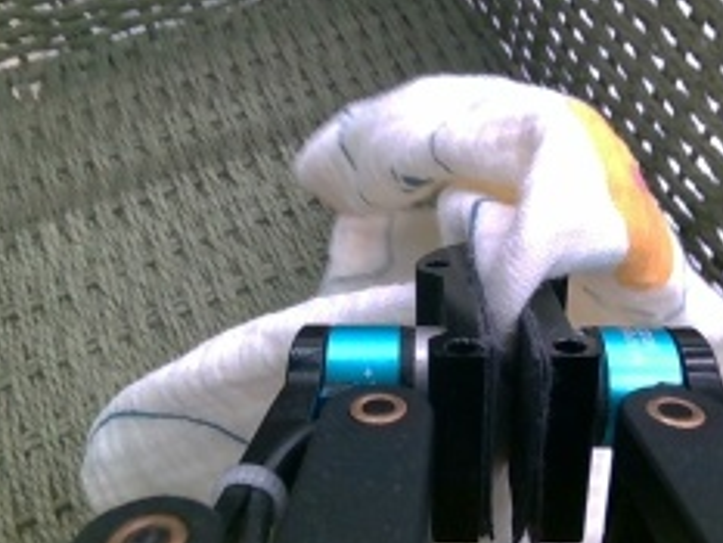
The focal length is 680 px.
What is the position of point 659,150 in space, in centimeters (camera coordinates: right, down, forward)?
(9.9, -4.0, 21.5)

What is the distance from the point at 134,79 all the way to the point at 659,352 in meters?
0.266

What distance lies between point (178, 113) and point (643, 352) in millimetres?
241

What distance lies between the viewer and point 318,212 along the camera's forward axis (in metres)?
0.255

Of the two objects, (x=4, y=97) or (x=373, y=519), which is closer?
(x=373, y=519)

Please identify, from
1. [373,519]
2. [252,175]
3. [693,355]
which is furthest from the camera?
[252,175]

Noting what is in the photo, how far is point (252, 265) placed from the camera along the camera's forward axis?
24.6cm

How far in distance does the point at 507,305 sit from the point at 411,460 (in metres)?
0.039

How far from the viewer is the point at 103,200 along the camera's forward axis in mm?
262

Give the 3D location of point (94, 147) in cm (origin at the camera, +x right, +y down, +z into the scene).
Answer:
(-10.4, -4.9, 27.4)

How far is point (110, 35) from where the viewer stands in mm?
300

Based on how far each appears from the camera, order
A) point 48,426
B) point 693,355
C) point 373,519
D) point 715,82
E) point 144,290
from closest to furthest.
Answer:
point 373,519, point 693,355, point 715,82, point 48,426, point 144,290

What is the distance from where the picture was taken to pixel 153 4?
0.971ft

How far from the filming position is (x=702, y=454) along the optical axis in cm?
6.0

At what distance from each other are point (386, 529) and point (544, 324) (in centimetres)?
4.1

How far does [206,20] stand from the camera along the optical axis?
1.012 feet

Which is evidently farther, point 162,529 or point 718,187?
point 718,187

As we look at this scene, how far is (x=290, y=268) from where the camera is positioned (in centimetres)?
24.4

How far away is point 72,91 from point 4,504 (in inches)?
6.48

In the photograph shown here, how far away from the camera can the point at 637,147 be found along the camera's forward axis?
8.86 inches

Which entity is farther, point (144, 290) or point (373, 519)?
point (144, 290)

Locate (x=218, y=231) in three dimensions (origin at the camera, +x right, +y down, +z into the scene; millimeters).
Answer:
(-52, -15, 254)

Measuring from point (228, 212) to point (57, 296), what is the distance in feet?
0.214
